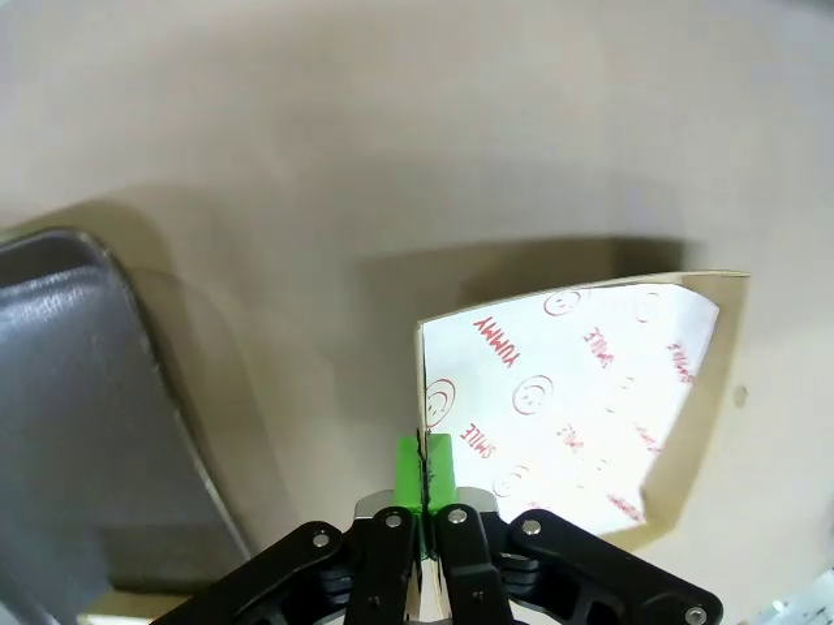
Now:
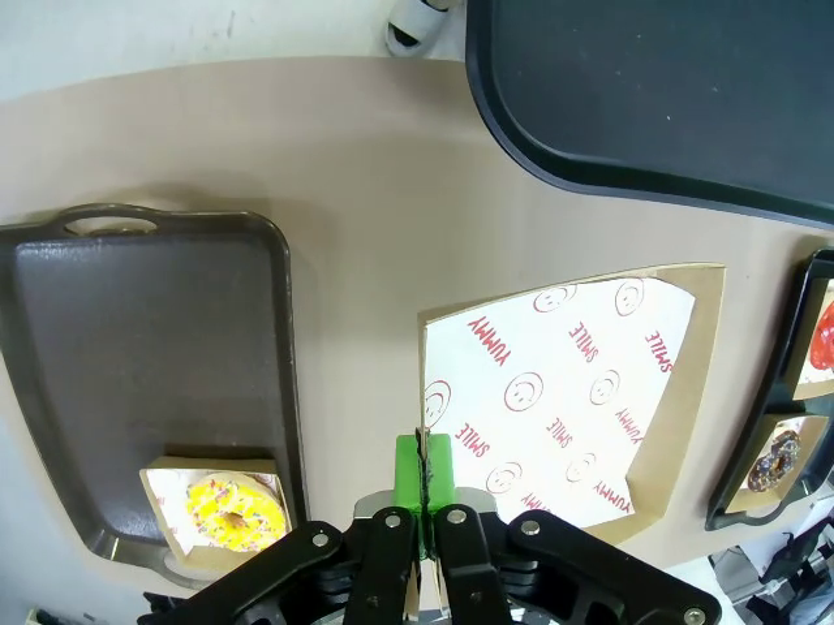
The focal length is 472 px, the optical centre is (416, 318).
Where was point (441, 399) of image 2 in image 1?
moved
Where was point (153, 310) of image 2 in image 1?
[13, 409]
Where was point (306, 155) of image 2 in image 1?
[156, 91]
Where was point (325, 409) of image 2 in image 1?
hidden
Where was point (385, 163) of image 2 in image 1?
[305, 65]
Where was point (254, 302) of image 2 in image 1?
[133, 382]
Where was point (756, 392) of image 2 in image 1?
out of view
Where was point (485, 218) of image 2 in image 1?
[536, 143]
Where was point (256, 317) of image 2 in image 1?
[143, 406]
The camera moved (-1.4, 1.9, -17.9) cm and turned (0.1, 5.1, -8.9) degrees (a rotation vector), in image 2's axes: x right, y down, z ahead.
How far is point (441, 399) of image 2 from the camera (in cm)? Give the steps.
Match in image 1: it moved, so can't triangulate
Depth by eye ≈ 16.2 cm
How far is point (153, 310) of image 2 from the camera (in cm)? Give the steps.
Match in image 1: (13, 409)
Lens distortion: too large to triangulate
Depth by eye ≈ 33.0 cm
